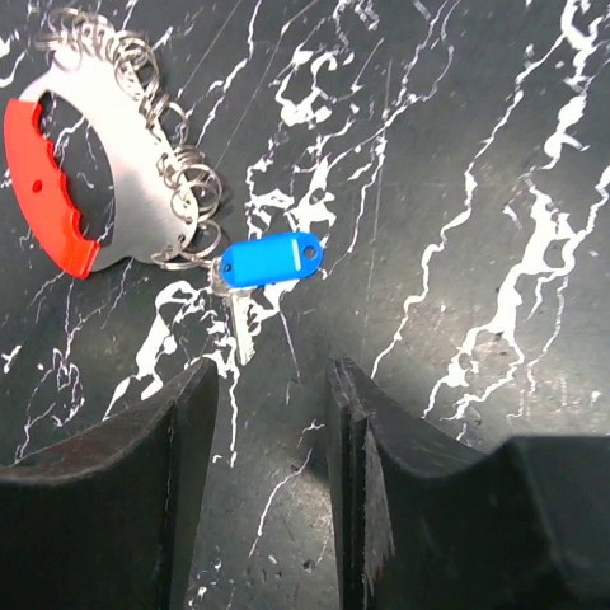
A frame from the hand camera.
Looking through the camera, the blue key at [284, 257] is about 230 millimeters away.
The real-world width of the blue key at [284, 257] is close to 22 millimeters.
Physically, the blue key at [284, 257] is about 48 millimeters in length.
